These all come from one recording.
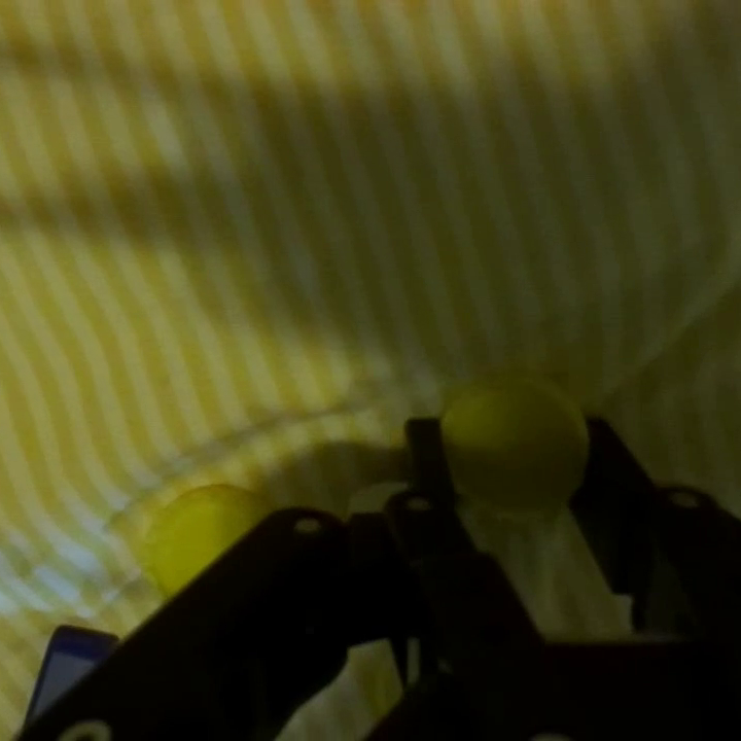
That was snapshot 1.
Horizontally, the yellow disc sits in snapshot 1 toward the right.
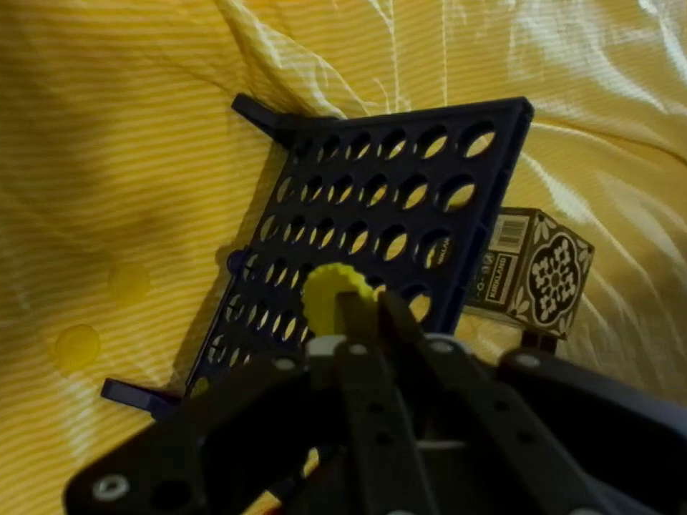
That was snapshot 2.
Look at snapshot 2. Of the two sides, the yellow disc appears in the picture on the left.
